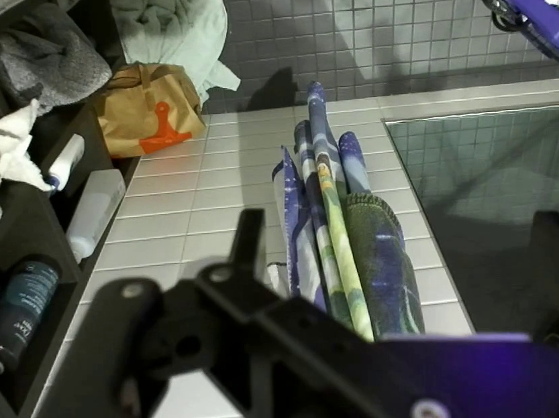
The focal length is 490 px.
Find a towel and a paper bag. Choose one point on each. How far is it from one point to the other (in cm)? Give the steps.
Towel: pixel (168, 10), depth ≈ 113.8 cm
Paper bag: pixel (147, 107), depth ≈ 105.5 cm
Gap across the image ≈ 23.8 cm
Depth gap = 113.8 - 105.5 = 8.3 cm
Distance = √(gap across the image² + depth gap²) = √(23.8² + 8.3²) = 25.2 cm
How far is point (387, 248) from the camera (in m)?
0.658
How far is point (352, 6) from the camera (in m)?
1.263
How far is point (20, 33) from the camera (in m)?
0.762
